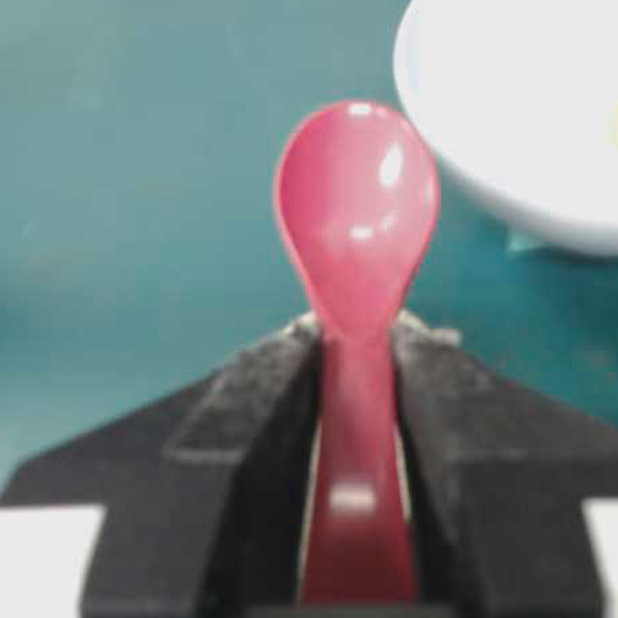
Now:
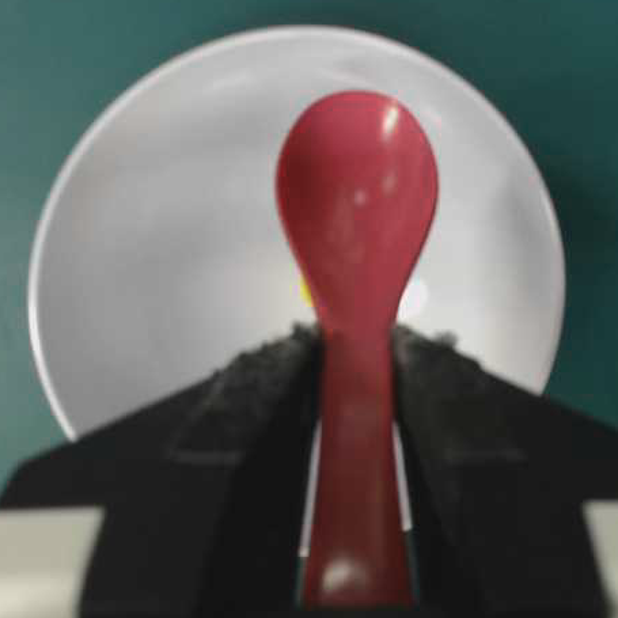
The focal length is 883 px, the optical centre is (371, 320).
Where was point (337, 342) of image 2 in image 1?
moved
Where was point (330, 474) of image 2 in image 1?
moved
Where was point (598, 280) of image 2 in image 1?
out of view
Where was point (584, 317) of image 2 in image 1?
out of view
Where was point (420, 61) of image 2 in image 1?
out of view
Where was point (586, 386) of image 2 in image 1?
out of view
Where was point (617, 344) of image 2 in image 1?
out of view
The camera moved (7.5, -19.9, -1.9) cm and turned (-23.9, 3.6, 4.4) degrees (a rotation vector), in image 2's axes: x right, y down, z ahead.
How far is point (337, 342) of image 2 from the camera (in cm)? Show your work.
Match in image 1: it moved, so can't triangulate
Depth by eye ≈ 16.5 cm
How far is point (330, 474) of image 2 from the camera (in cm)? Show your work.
Match in image 1: it moved, so can't triangulate
Depth by eye ≈ 15.2 cm
